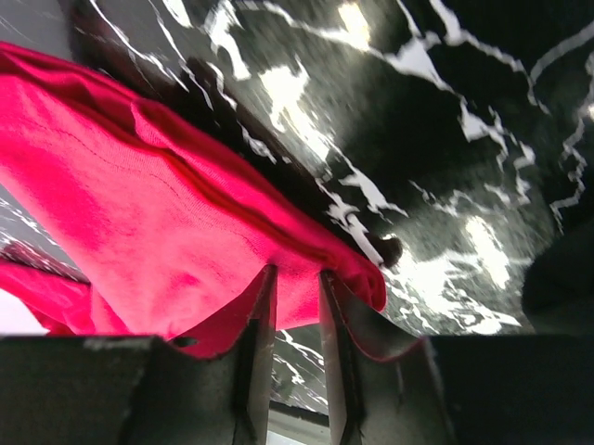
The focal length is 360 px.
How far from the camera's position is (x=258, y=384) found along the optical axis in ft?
0.313

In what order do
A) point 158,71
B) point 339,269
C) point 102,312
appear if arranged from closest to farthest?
point 158,71 < point 339,269 < point 102,312

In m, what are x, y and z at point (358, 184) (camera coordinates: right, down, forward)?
(0.018, -0.013, 0.113)

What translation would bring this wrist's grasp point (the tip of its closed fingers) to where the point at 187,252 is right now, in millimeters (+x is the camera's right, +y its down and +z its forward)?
(-49, -8, 14)

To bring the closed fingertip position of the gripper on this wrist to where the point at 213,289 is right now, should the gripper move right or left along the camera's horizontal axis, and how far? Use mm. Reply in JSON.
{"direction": "left", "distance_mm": 42}

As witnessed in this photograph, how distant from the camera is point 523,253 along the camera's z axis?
105 mm

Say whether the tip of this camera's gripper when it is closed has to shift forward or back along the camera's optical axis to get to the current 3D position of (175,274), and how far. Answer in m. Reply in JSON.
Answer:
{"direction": "forward", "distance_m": 0.034}

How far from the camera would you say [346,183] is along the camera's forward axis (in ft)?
0.375

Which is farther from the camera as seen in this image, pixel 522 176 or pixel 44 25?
pixel 44 25

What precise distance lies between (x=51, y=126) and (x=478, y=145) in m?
0.138

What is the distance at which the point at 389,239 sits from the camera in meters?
0.126

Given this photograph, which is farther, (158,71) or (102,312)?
(102,312)

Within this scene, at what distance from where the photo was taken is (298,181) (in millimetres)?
123

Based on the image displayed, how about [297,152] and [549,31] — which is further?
[297,152]

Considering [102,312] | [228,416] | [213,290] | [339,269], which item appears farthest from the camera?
[102,312]

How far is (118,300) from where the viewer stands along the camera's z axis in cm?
21.4

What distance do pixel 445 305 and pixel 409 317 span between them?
0.022 m

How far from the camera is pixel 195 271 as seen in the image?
0.572 feet

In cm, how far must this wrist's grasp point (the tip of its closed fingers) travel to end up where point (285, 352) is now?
14.0

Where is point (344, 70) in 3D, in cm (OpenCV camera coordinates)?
(1.1, -3.8, 8.7)

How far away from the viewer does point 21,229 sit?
32.9 cm

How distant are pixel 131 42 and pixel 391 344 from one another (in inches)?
4.40

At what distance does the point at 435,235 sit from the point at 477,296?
0.107ft

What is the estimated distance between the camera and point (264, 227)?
13.0cm

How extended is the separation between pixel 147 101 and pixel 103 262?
0.107 m

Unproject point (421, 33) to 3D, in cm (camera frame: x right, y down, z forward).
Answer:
(2.5, -4.0, 7.4)

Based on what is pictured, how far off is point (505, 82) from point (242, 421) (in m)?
0.088
